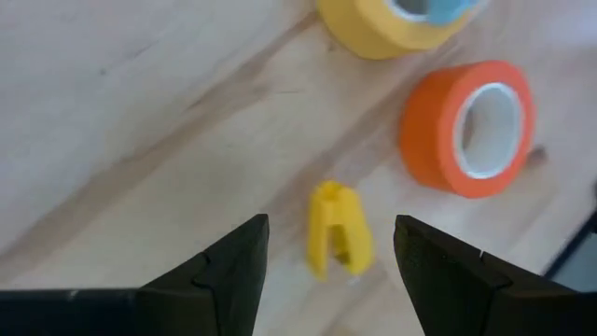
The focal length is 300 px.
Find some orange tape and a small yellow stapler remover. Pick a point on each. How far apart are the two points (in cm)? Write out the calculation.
Orange tape: pixel (471, 126), depth ≈ 15.5 cm
Small yellow stapler remover: pixel (338, 229), depth ≈ 12.2 cm
Gap across the image ≈ 8.7 cm
Depth gap = 15.5 - 12.2 = 3.3 cm
Distance = √(gap across the image² + depth gap²) = √(8.7² + 3.3²) = 9.3 cm
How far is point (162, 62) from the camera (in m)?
0.101
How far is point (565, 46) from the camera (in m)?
0.181
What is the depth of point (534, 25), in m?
0.167
